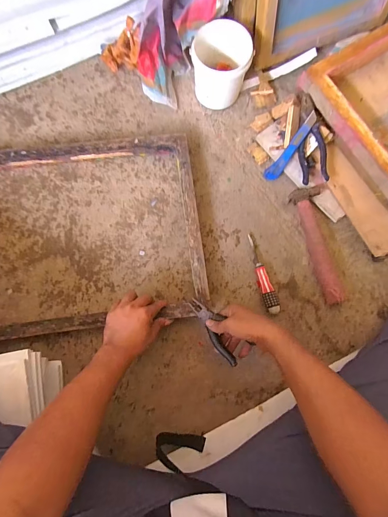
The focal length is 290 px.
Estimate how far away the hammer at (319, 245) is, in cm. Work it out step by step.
Opposite edges: (307, 186), (330, 305)
Real size across the line of sight ≈ 27.2 cm
Apparent size = √((330 − 307)² + (305 − 186)²) = 121 px
Distance = focal length × real size ÷ apparent size = 290 × 27.2 ÷ 121 = 65.2 cm
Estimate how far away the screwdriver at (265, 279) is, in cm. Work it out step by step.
Opposite edges: (249, 233), (275, 314)
Real size across the line of sight ≈ 18.9 cm
Apparent size = √((275 − 249)² + (314 − 233)²) = 85 px
Distance = focal length × real size ÷ apparent size = 290 × 18.9 ÷ 85 = 64.5 cm
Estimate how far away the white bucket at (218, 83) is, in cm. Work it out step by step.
Opposite edges: (221, 18), (221, 110)
Real size across the line of sight ≈ 20.5 cm
Apparent size = 110 − 18 = 92 px
Distance = focal length × real size ÷ apparent size = 290 × 20.5 ÷ 92 = 64.6 cm
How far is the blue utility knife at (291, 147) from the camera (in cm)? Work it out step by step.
Opposite edges: (316, 117), (266, 180)
Real size across the line of sight ≈ 18.5 cm
Apparent size = √((316 − 266)² + (180 − 117)²) = 80 px
Distance = focal length × real size ÷ apparent size = 290 × 18.5 ÷ 80 = 67.1 cm
